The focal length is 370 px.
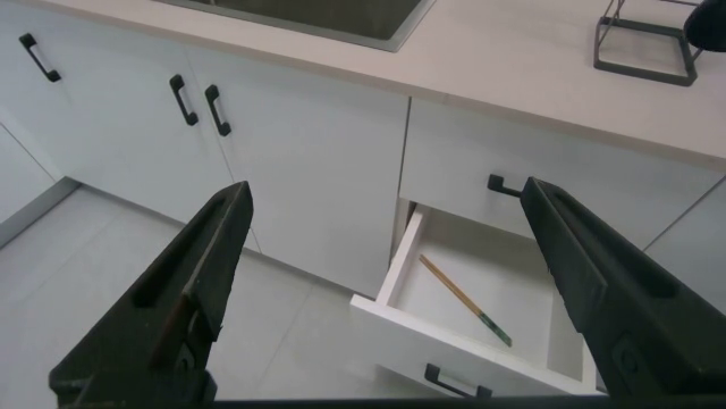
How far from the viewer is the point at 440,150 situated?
521 millimetres

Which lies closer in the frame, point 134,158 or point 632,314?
point 632,314

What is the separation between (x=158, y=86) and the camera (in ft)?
2.104

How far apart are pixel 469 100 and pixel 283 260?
69.8 cm

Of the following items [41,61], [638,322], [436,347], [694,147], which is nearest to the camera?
[638,322]

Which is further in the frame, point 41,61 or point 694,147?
point 41,61

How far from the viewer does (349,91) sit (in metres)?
0.495

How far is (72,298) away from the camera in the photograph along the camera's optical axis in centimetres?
101.5

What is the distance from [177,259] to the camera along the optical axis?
0.090m

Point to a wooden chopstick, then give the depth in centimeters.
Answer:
(465,298), 70.5 centimeters

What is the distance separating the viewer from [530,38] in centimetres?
53.3

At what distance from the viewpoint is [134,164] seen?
0.884 metres

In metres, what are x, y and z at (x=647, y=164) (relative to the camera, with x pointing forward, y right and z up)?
(0.421, 0.335, 0.055)

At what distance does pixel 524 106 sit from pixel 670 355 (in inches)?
15.80

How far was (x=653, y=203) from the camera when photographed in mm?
460

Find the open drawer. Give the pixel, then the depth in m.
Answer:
(396, 278), 0.613 m

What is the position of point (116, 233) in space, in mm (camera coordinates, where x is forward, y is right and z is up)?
(1132, -744, -68)

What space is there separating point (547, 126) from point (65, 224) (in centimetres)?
135.3

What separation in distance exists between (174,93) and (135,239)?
2.262 ft
